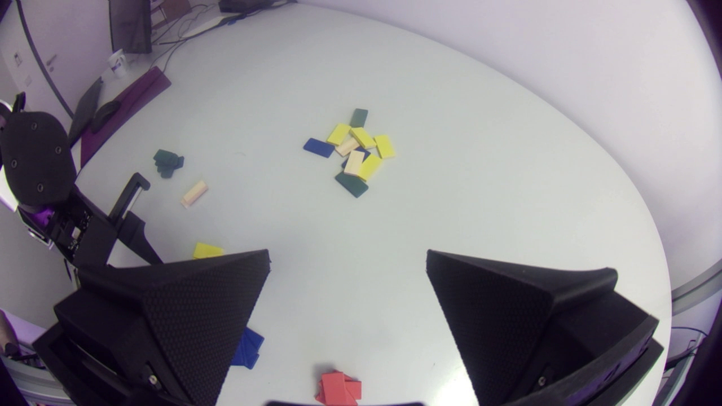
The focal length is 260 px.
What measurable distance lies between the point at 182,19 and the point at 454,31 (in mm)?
1248

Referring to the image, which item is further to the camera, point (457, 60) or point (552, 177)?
point (457, 60)

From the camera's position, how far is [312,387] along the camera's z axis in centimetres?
21.1

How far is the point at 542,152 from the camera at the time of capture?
37.5 centimetres

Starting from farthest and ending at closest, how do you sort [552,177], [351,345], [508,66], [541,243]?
1. [508,66]
2. [552,177]
3. [541,243]
4. [351,345]

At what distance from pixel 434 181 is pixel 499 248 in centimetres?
12.9

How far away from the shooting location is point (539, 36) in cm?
38.7

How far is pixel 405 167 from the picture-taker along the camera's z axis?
1.169ft

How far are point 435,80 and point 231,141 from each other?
403mm

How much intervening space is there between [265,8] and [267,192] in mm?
837

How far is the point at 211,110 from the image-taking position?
0.438 meters

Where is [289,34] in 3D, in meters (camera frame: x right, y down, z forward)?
(-0.171, -0.431, 0.603)

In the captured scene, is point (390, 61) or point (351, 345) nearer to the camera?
point (351, 345)

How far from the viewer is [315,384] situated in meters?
0.213

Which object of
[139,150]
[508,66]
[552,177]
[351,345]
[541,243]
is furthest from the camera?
[508,66]

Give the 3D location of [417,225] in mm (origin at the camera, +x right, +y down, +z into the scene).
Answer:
(81, 44, 309)

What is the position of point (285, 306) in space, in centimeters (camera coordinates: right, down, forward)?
(-7.3, 12.9, 26.0)

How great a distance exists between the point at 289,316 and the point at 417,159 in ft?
0.877

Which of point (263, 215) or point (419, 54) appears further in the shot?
point (419, 54)

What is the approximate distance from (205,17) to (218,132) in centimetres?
89.8

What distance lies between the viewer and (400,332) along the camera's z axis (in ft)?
0.800

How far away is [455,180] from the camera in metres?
0.344

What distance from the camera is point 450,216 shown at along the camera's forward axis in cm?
31.6
